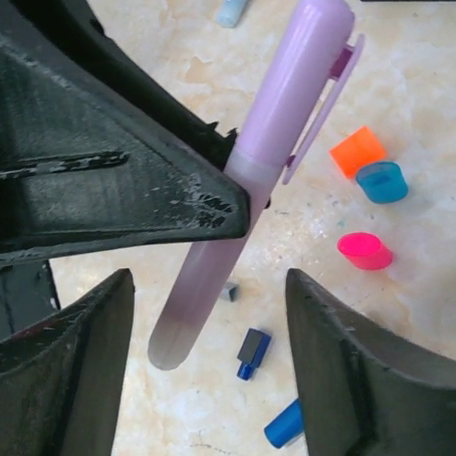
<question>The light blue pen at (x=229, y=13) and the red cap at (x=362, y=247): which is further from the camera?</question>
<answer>the light blue pen</answer>
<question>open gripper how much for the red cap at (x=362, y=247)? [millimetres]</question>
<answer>around 22 millimetres</answer>
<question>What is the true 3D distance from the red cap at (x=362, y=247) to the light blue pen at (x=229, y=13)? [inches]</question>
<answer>around 11.2 inches</answer>
